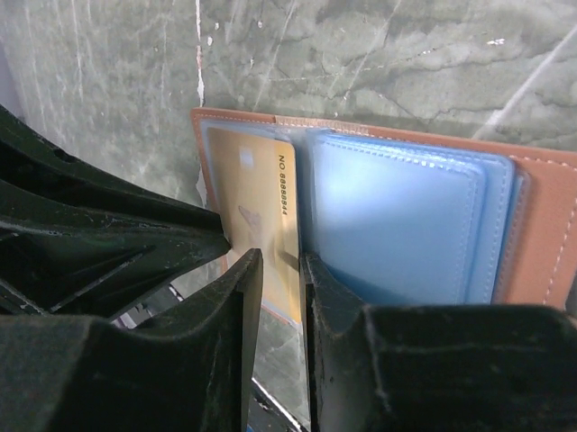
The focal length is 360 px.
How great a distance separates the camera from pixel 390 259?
0.114 metres

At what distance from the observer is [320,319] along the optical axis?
0.078 meters

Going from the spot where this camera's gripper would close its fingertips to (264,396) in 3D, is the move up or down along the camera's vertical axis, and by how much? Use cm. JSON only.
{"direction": "down", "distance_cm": 10.3}

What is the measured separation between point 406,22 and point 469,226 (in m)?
0.058

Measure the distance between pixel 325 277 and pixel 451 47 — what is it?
72 mm

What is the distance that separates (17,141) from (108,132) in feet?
0.529

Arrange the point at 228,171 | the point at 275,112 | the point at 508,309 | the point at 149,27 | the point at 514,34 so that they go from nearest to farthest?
1. the point at 508,309
2. the point at 514,34
3. the point at 275,112
4. the point at 228,171
5. the point at 149,27

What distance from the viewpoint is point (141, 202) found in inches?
6.54

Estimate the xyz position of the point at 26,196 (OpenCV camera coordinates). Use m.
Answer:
(-0.099, -0.006, 0.130)

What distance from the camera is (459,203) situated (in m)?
0.093

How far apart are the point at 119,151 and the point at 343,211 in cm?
23.2

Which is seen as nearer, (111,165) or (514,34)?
(514,34)

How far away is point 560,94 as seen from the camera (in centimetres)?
7.8

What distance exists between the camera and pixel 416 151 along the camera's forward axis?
0.322 ft

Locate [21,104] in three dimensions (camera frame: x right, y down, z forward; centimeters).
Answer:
(-41.6, -16.5, 53.1)

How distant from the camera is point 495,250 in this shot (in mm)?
91

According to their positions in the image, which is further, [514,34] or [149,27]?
[149,27]

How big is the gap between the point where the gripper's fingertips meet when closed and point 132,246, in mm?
70

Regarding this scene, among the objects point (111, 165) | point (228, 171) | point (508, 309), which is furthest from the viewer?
point (111, 165)

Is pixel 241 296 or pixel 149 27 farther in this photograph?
pixel 149 27

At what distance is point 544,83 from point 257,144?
9.4 centimetres

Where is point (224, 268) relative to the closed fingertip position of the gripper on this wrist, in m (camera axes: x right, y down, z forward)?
(-0.038, 0.015, 0.055)

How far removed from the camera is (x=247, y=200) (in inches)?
6.27

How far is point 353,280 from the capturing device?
13.0 centimetres

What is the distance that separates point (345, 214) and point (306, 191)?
2.0 centimetres

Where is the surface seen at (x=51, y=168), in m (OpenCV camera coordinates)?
(-0.101, -0.019, 0.146)

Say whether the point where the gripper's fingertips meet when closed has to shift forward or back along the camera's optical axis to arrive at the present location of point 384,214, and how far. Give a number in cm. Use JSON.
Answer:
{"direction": "back", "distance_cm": 3.8}
